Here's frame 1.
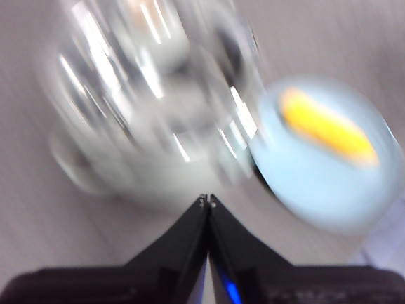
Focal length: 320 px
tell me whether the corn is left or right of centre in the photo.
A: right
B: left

A

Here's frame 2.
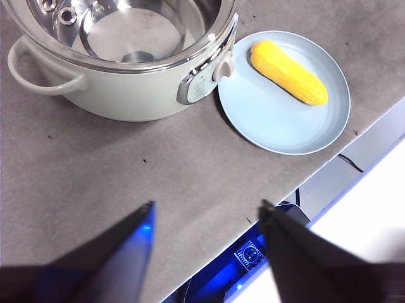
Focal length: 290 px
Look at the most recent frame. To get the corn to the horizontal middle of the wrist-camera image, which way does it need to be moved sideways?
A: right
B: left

B

